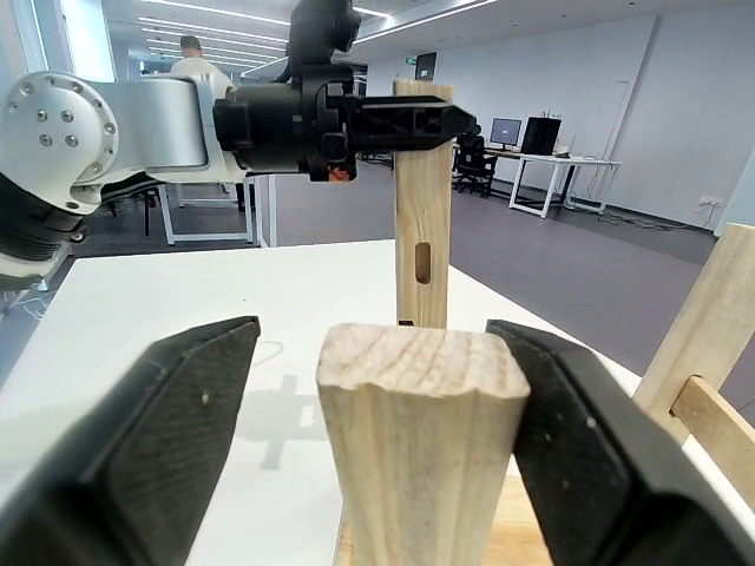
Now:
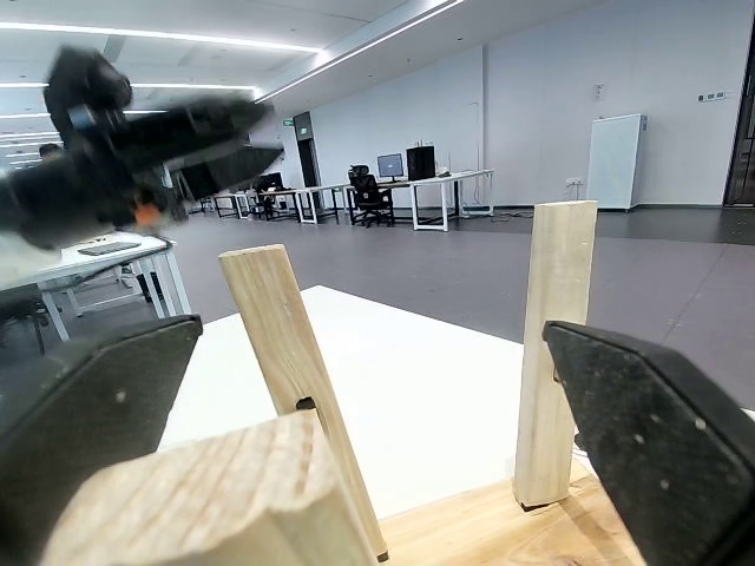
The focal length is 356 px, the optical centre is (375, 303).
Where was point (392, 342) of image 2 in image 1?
[471, 315]
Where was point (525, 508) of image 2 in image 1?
hidden
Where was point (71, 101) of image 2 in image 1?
moved
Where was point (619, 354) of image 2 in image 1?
on the gripper
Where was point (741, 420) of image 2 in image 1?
on the gripper
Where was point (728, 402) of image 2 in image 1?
on the gripper
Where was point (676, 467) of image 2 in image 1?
on the gripper
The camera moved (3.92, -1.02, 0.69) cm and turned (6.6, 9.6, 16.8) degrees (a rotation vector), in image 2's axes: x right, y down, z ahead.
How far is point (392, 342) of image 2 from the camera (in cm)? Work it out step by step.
Same point in image 1: (471, 315)
Lens distortion: small
Corrected for the turn = (471, 315) rotated by (-6.6, -9.6, -16.8) degrees = (416, 336)
Disparity in x = 416 - 392 = 24 px
Pixels from centre = 416 - 375 = 41 px
Depth = (focal length · move right - pixels from centre · move ahead) / disparity = (356 · 3.92 - 41 · 0.69) / 24 = (1395.52 - 28.29) / 24 = 1367.23 / 24 = 57.0 cm
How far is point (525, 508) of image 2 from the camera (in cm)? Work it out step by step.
Same point in image 1: hidden, so can't triangulate
Depth ≈ 25.4 cm
